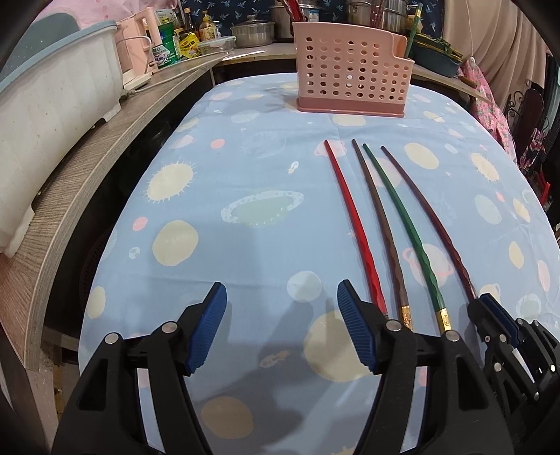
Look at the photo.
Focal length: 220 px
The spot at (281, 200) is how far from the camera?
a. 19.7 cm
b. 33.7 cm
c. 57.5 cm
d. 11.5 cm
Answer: a
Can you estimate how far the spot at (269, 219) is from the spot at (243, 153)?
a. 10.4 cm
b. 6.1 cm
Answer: a
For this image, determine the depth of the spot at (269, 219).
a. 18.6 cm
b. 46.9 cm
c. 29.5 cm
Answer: a
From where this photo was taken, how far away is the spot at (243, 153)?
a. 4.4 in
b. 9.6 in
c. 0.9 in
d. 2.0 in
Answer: b
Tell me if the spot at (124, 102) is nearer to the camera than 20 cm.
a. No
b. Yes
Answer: a
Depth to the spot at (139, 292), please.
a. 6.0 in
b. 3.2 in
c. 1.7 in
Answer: a
